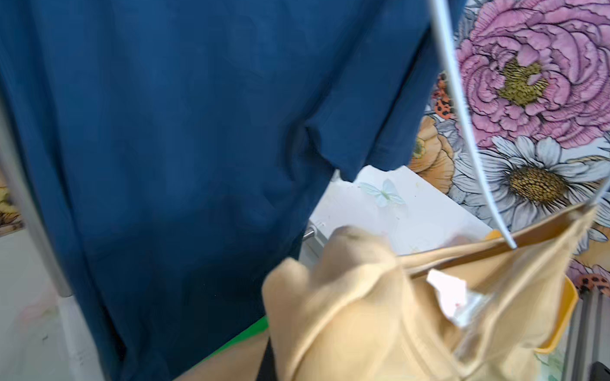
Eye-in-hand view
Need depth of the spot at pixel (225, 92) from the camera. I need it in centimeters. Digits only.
26.0
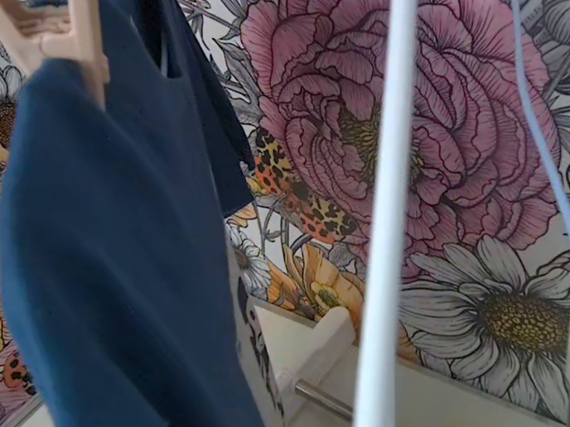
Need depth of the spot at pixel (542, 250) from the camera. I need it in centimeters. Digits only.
48.3
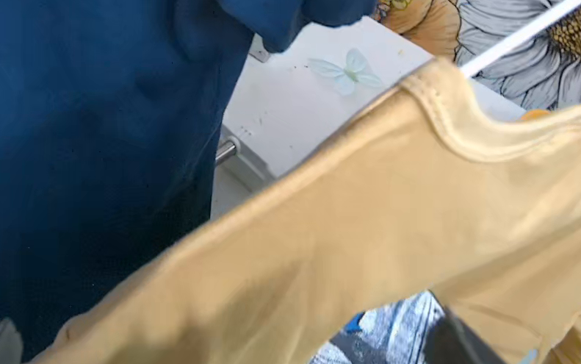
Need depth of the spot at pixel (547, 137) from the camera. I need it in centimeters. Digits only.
18.5
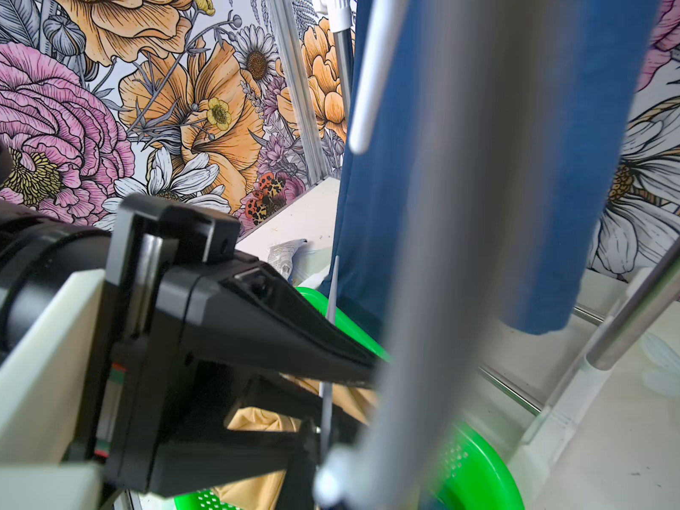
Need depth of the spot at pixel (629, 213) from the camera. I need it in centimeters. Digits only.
43.6
